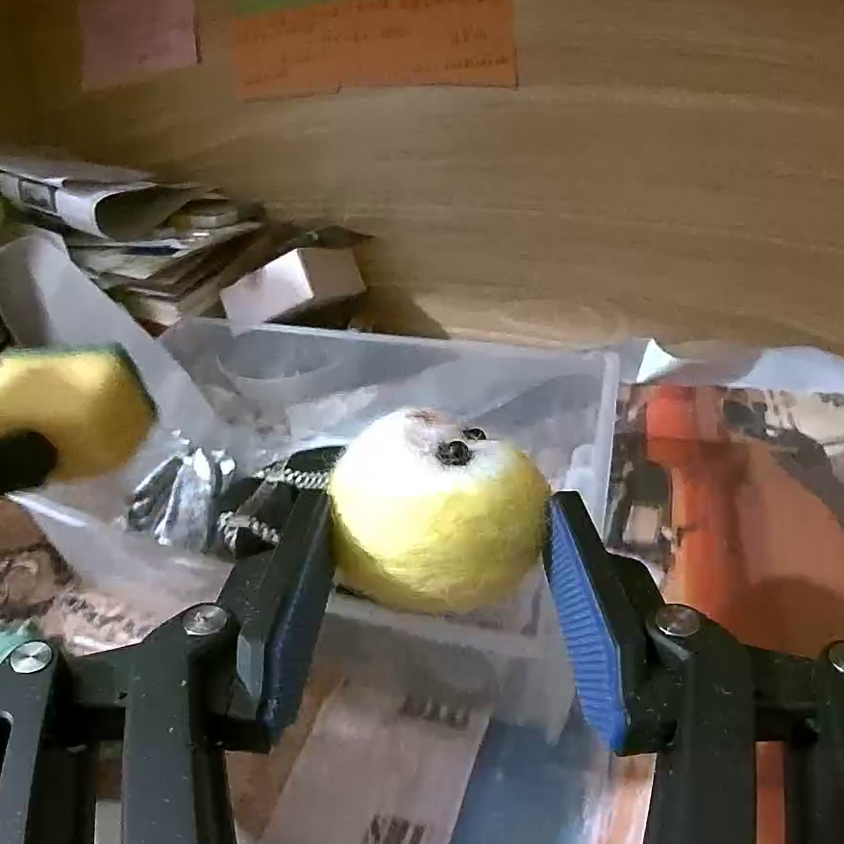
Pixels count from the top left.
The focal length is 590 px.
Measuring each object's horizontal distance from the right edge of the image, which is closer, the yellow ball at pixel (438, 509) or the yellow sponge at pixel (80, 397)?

the yellow ball

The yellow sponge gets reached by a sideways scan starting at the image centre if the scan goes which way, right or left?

left

